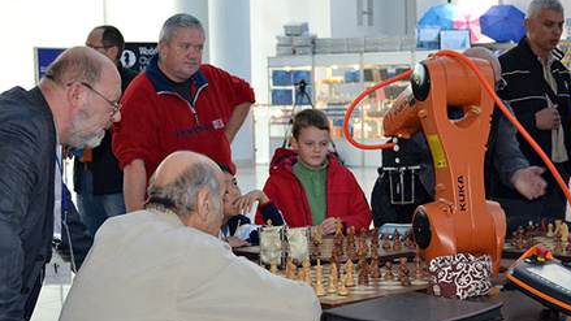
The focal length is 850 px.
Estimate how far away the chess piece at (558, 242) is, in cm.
303.9
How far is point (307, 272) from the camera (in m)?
2.494
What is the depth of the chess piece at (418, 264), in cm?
254.2
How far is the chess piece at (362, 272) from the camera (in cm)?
253.1
